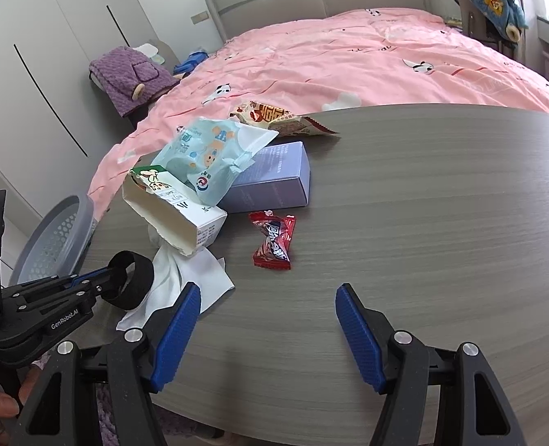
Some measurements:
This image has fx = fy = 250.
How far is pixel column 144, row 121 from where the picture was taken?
Approximately 81.6 cm.
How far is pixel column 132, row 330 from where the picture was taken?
Approximately 7.2 cm.
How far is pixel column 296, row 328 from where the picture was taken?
Approximately 13.6 cm.
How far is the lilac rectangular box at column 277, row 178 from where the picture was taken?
Approximately 17.3 cm.
